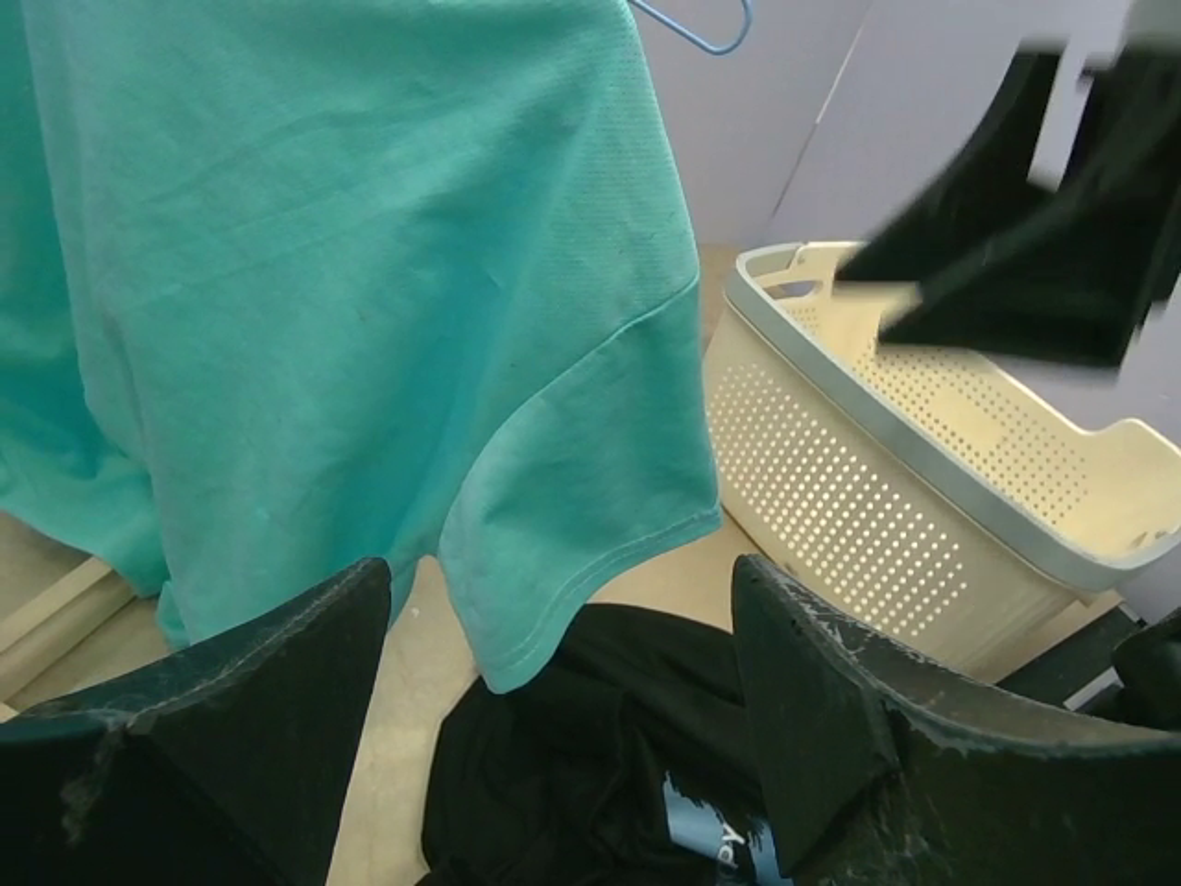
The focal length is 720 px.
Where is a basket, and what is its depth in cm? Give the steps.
Pixel: (908, 478)
Endpoints: (713, 341), (1107, 588)
Size in pixels = sqrt((1107 - 713)**2 + (588 - 341)**2) = 465 px
Actual size ~ 33.0 cm
Depth = focal length * actual size / size in pixels = 720 * 33.0 / 465 = 51.1 cm
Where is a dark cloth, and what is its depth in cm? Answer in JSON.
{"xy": [550, 770], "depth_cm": 41.0}
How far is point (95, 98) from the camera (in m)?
0.233
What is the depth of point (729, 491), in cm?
64.5
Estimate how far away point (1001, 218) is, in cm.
30.4
